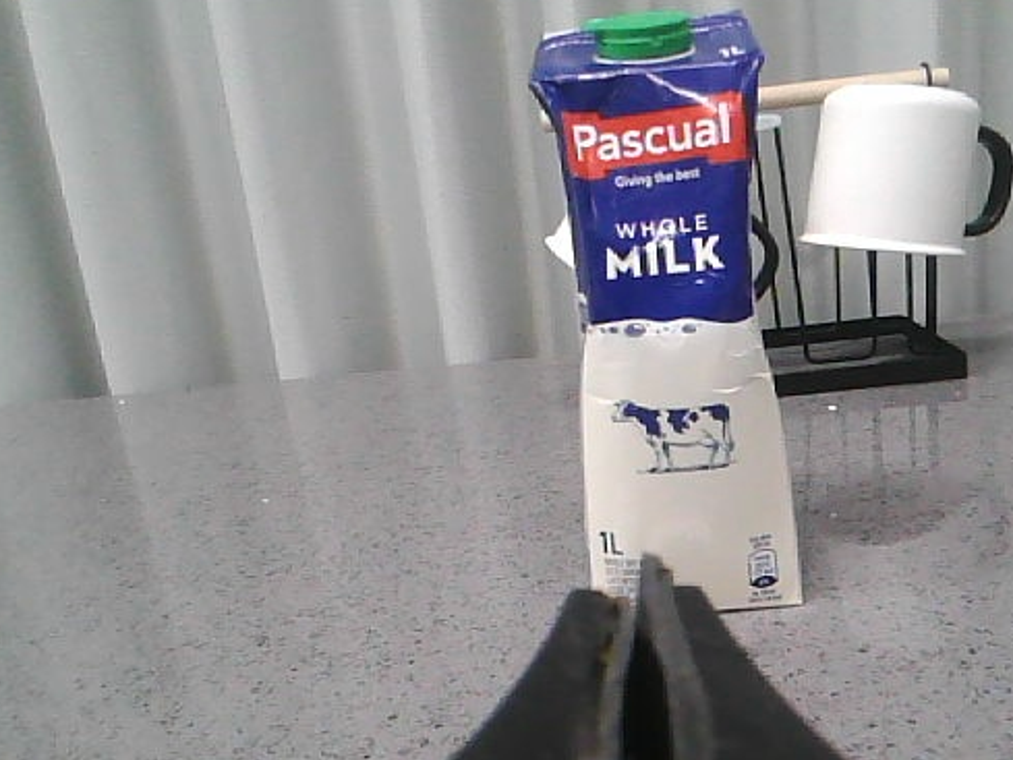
How wide should I open the fingers to get around the cup at (893, 154)? 8.6 cm
